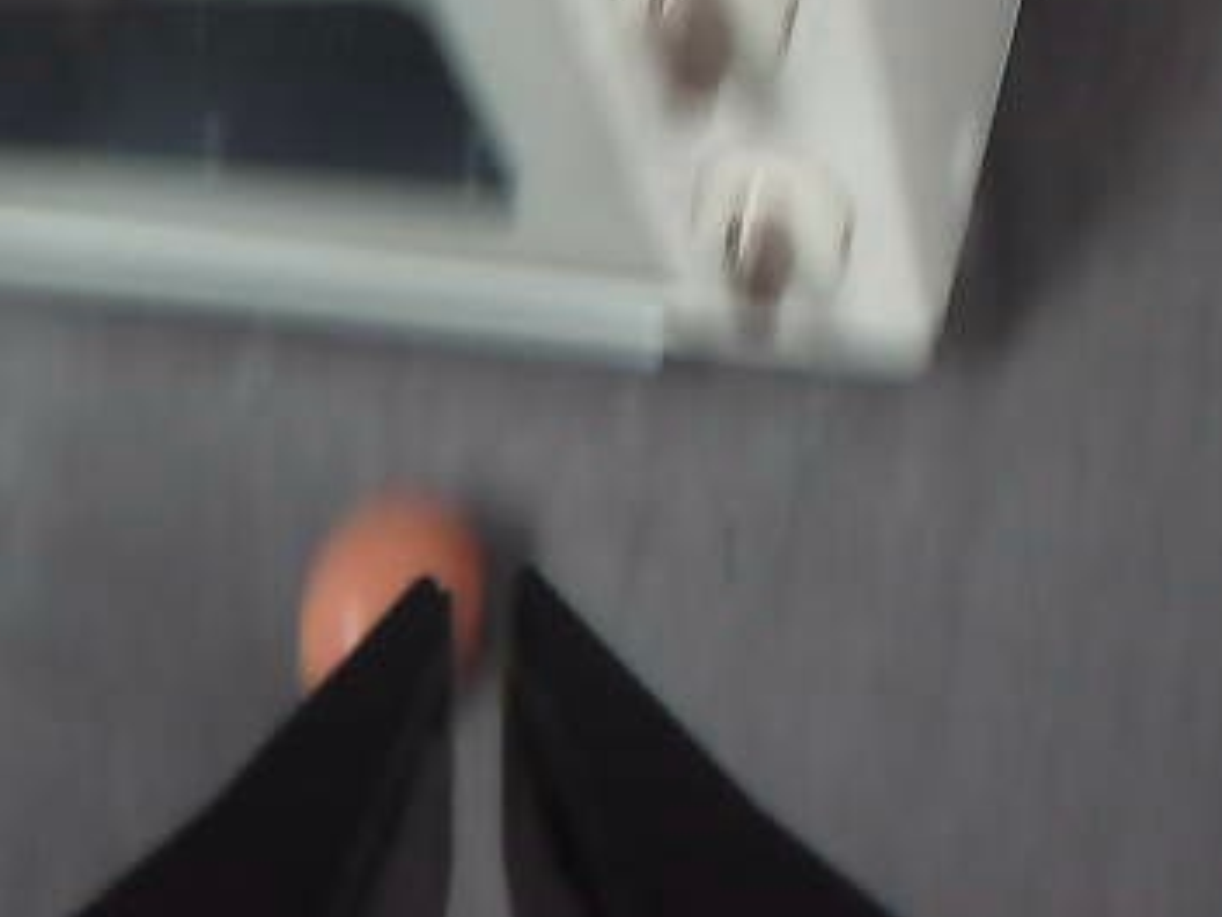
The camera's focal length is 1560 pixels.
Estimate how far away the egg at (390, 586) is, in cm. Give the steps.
Physical span ~ 4.6 cm
Edge pixels: (304, 593), (488, 580)
Span in the image = sqrt((488 - 304)**2 + (593 - 580)**2) = 184 px
Distance from the camera = focal length * physical span / span in the image = 1560 * 4.6 / 184 = 39.0 cm
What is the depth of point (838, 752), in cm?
36.1
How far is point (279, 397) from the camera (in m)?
0.481
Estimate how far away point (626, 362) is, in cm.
44.8
